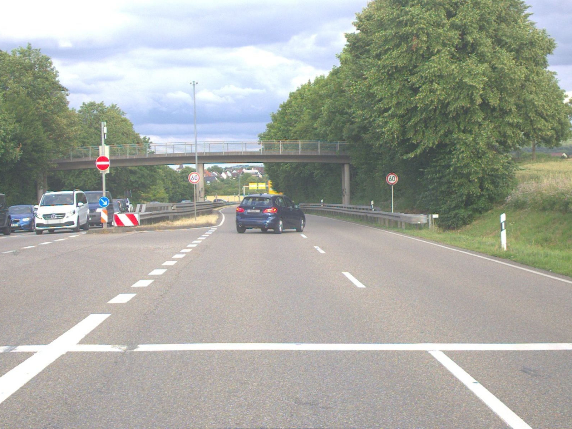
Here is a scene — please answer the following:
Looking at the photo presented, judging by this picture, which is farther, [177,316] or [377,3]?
[377,3]

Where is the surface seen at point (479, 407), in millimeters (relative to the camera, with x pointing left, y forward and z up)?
(-1385, 8804, -1375)

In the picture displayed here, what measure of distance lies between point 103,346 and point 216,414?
4.03 m

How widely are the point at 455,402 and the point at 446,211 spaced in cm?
5048

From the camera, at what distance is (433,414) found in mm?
8339

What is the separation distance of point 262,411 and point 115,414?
1.01m

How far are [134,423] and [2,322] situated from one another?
6.99 m

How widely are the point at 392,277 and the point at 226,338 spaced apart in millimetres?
9887

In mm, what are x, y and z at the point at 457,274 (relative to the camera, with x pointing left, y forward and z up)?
(-3237, 23191, -1132)

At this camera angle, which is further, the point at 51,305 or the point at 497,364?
the point at 51,305

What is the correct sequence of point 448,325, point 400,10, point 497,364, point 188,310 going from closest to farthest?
1. point 497,364
2. point 448,325
3. point 188,310
4. point 400,10

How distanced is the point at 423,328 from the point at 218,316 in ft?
8.67

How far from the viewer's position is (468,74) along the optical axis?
5252 centimetres

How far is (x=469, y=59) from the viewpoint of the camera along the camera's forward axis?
56.0 metres

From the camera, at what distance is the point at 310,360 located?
440 inches

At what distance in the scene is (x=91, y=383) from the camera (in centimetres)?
987

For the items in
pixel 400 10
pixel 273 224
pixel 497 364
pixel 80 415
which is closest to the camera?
pixel 80 415

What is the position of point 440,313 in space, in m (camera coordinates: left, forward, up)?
(-1.98, 15.68, -1.25)

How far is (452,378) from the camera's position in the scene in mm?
10113

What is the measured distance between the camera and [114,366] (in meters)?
10.7

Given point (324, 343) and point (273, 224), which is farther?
point (273, 224)

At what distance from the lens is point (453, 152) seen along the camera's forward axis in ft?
181

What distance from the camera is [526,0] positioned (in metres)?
58.4
